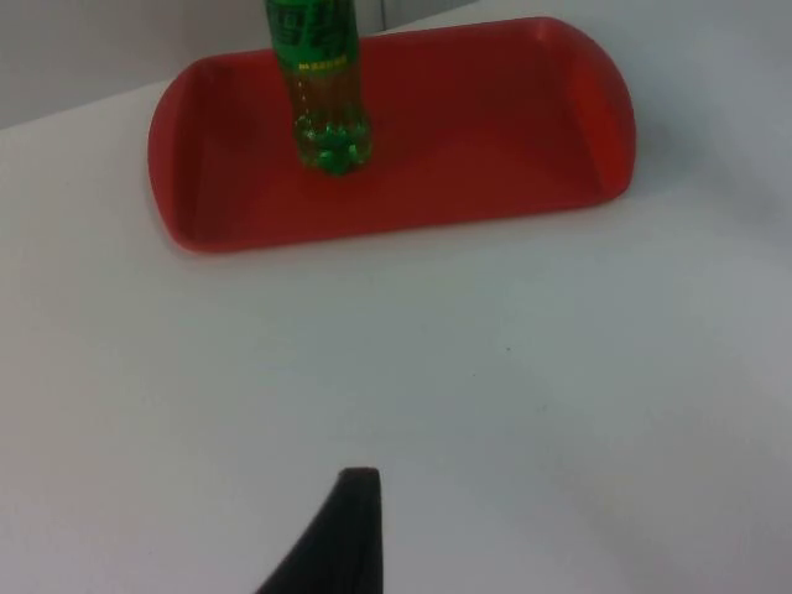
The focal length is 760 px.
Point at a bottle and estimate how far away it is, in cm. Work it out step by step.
Location: (314, 31)
Edge pixels: (289, 89), (359, 80)
Size in the image = √((359 − 289)² + (89 − 80)²) = 71 px
Real size ≈ 5.2 cm
Distance = focal length × real size / size in the image = 760 × 5.2 / 71 = 55.7 cm
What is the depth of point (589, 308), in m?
0.512
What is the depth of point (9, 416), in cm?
48.7
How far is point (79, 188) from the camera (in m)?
0.628
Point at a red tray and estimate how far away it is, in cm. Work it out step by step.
Location: (504, 120)
Edge pixels: (148, 162), (630, 103)
Size in the image = √((630 − 148)² + (162 − 103)²) = 486 px
Real size ≈ 38.2 cm
Distance = focal length × real size / size in the image = 760 × 38.2 / 486 = 59.7 cm
